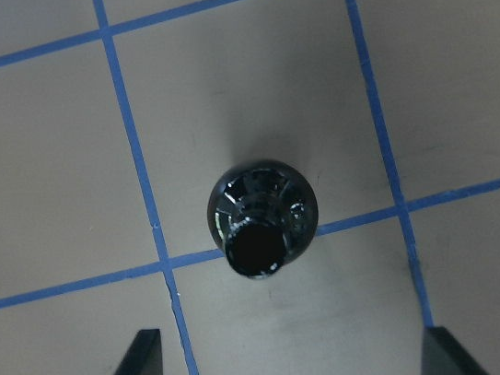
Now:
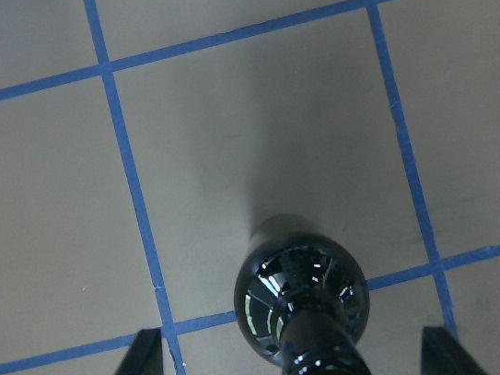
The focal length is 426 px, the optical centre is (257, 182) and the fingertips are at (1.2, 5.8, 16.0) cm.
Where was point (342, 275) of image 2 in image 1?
[295, 194]
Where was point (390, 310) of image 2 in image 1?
[360, 247]
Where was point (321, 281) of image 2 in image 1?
[278, 195]
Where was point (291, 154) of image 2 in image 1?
[271, 108]
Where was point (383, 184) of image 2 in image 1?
[354, 135]
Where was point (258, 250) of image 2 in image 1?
[227, 174]
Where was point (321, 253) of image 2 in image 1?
[281, 175]
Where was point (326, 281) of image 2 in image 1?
[281, 196]
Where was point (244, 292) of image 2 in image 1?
[214, 210]
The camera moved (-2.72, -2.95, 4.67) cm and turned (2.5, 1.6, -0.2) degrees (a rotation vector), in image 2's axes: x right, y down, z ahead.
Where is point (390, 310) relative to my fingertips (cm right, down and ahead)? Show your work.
In image 1: (360, 247)
Lens distortion: small
With the camera's turn undone = (360, 247) rotated by (-2.5, -1.6, 0.2) degrees = (348, 266)
Disparity in y = 266 - 310 = -44 px
Pixels from centre = 266 - 182 = 84 px
Depth = (focal length * move down - pixels from centre * move ahead) / disparity = (426 * (-2.95) - 84 * 4.67) / (-44) = (-1256.7 - 392.28) / (-44) = -1648.98 / (-44) = 37.5 cm
Right of the camera = (x - centre x) * depth / focal length = (390 - 257) * 37.5 / 426 = 11.7 cm
Down from the camera = (y - centre y) * depth / focal length = (310 - 182) * 37.5 / 426 = 11.3 cm
From the fingertips = (right, down, depth) - fingertips = (11.7, 11.3, 37.5) - (1.2, 5.8, 16.0) = (10.5, 5.5, 21.5) cm
Between the fingers? no
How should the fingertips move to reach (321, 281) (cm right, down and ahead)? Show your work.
In image 1: (278, 195)
Lens distortion: small
With the camera's turn undone = (278, 195) rotated by (-2.5, -1.6, 0.2) degrees = (266, 214)
Disparity in y = 214 - 281 = -67 px
Pixels from centre = 214 - 182 = 32 px
Depth = (focal length * move down - pixels from centre * move ahead) / disparity = (426 * (-2.95) - 32 * 4.67) / (-67) = (-1256.7 - 149.44) / (-67) = -1406.14 / (-67) = 21.0 cm
Right of the camera = (x - centre x) * depth / focal length = (321 - 257) * 21.0 / 426 = 3.2 cm
Down from the camera = (y - centre y) * depth / focal length = (281 - 182) * 21.0 / 426 = 4.9 cm
From the fingertips = (right, down, depth) - fingertips = (3.2, 4.9, 21.0) - (1.2, 5.8, 16.0) = (2.0, -0.9, 5.0) cm
Between the fingers? no
